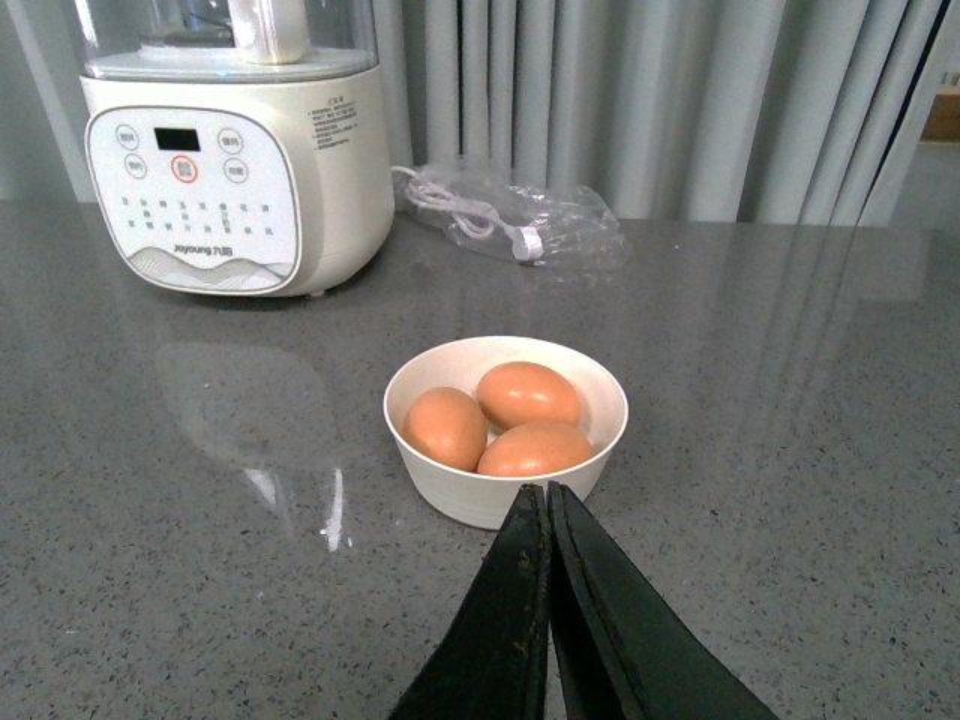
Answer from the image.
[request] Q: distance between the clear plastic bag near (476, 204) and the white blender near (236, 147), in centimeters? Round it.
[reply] 26 cm.
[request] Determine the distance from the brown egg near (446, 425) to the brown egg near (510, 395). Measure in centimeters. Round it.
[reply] 5 cm.
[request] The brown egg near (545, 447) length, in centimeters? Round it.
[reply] 5 cm.
